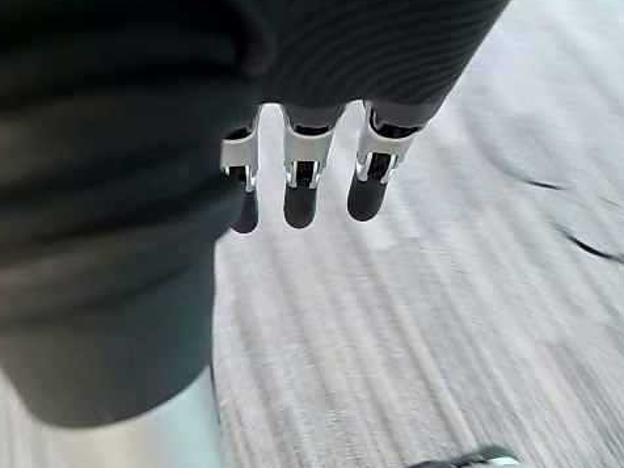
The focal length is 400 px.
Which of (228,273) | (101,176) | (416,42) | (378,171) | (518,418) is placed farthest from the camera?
(228,273)

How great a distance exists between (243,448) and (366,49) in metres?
0.611

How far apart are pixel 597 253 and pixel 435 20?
619 millimetres

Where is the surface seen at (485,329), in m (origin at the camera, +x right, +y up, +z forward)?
(0.235, -0.132, 0.561)

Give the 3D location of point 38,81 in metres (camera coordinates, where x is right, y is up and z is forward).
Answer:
(-0.029, 0.016, 0.040)

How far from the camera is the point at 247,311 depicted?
63.3 centimetres

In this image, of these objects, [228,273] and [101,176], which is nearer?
[101,176]

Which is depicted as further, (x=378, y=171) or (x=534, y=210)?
(x=534, y=210)

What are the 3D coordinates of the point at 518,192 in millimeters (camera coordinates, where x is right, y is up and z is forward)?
(300, 60, 618)

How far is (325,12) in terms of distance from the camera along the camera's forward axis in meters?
0.065

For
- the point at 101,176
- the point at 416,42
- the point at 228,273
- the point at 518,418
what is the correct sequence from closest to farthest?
the point at 101,176 → the point at 416,42 → the point at 518,418 → the point at 228,273

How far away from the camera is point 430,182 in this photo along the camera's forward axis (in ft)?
2.120

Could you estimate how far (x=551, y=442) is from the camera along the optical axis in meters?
0.502

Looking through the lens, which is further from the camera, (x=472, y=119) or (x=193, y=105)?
(x=472, y=119)

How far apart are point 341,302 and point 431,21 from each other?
21.78 inches

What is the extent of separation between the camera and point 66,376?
0.052 meters

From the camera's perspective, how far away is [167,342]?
59mm

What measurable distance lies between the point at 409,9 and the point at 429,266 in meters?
0.562

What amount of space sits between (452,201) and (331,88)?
22.90 inches

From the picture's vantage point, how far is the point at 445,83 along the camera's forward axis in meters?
0.097

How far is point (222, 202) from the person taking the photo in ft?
0.199

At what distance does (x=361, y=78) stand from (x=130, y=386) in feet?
0.235

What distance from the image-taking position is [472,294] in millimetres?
579
